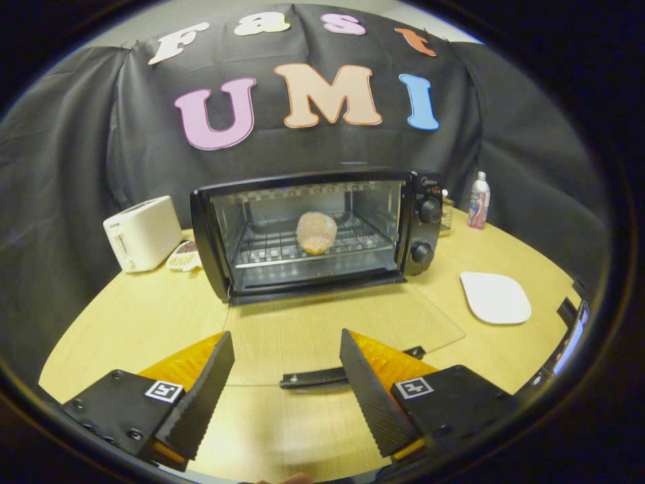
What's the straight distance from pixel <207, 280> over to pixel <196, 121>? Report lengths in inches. 25.6 inches.
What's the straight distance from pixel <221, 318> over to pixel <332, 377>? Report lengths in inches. 7.5 inches.
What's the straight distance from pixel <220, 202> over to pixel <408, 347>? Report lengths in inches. 12.3 inches.
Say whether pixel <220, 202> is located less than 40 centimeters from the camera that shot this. Yes.
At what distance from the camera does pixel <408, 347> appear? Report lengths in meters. 0.232 meters.
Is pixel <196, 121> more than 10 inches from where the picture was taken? Yes.
